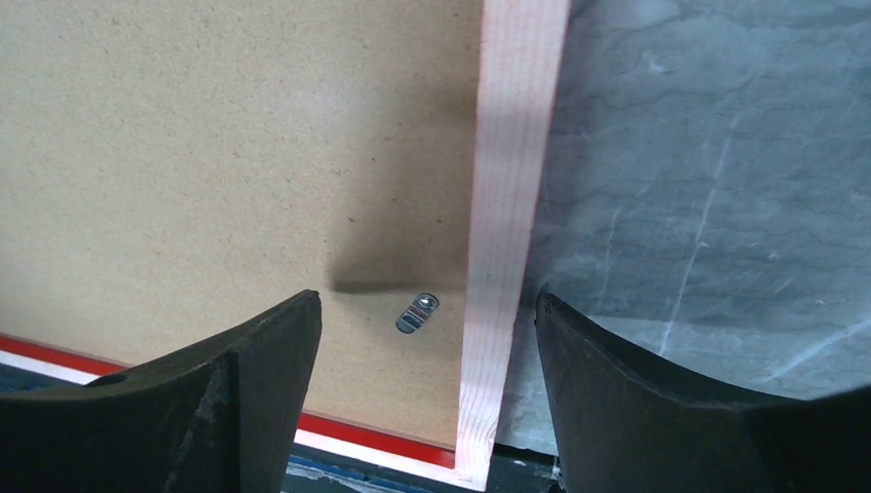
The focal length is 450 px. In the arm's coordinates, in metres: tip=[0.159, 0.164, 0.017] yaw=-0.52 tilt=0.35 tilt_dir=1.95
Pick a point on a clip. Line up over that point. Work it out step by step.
Clip: pixel (417, 312)
Spot straight below the gripper: (430, 290)
Offset right in the image ≈ -0.005 m
Offset up in the image ≈ -0.010 m
Image right, in the arm's axes = (cos(yaw), sin(yaw)) = (cos(-0.52), sin(-0.52)) = (0.868, -0.497)
Image up, in the arm's axes = (-sin(yaw), cos(yaw)) = (0.497, 0.868)
Move = offset right × image right + offset up × image up = -0.005 × (0.868, -0.497) + (-0.010) × (0.497, 0.868) = (-0.009, -0.006) m
Goal = tip + move = (0.159, 0.164) + (-0.009, -0.006) = (0.150, 0.158) m
Length of the move = √((-0.009)² + (-0.006)²) = 0.011 m
Already lined up (within 0.02 m)? 0.011 < 0.02, so yes
